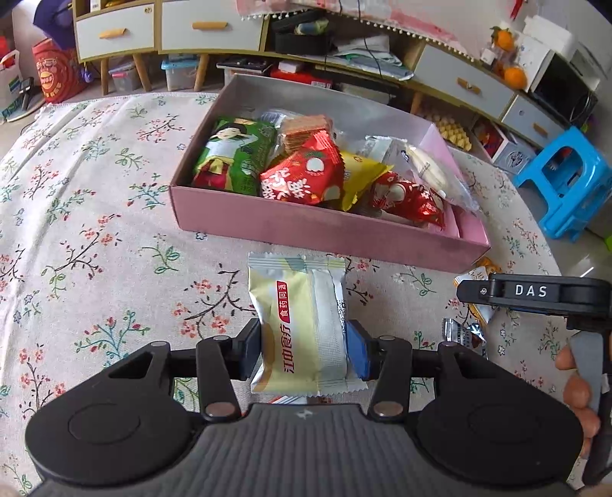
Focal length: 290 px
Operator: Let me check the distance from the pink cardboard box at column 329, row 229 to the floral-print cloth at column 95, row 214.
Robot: 0.187 meters
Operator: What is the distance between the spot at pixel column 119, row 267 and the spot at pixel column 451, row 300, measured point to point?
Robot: 0.257 meters
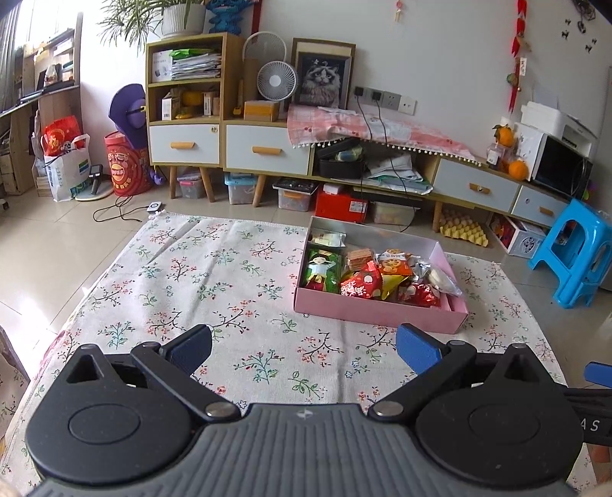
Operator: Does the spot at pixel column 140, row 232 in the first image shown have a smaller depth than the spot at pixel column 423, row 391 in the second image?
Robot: No
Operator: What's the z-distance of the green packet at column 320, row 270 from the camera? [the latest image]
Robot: 0.381 meters
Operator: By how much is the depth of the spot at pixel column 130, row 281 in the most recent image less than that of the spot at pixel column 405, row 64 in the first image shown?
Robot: 0.447 meters
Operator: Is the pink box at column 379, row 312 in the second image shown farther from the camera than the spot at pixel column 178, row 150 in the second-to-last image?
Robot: Yes
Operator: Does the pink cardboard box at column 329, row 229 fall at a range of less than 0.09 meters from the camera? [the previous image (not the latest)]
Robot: No
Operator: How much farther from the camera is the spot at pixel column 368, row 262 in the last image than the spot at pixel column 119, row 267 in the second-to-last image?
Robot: 0.203 meters
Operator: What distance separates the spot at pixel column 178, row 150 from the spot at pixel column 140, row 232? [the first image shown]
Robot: 0.099 meters
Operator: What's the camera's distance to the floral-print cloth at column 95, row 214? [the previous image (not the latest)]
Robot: 0.185 meters
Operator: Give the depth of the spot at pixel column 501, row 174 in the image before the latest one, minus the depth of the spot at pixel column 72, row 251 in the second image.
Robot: -0.550 meters
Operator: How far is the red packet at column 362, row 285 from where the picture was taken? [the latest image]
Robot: 0.355 meters
